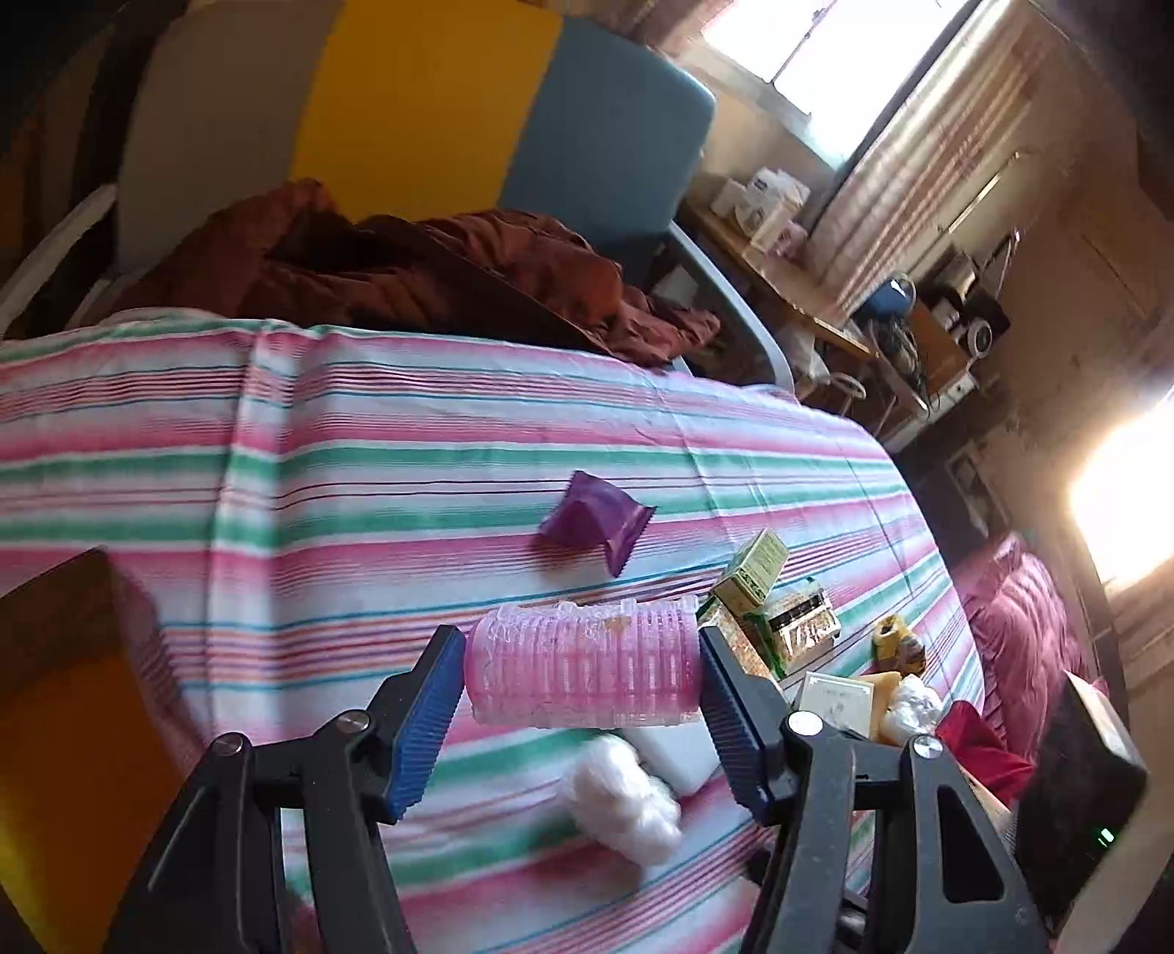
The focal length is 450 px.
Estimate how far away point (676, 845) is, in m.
0.173
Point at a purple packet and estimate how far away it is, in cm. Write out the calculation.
Location: (594, 519)
Opposite edges: (558, 503), (635, 545)
Size in the image = √((635 − 558)² + (545 − 503)²) = 88 px
Actual size ≈ 5.3 cm
Depth = focal length × actual size / size in the image = 450 × 5.3 / 88 = 27.1 cm
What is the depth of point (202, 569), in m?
0.172
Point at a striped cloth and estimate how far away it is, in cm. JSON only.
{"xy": [366, 470], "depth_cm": 24.6}
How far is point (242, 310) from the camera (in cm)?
30.1
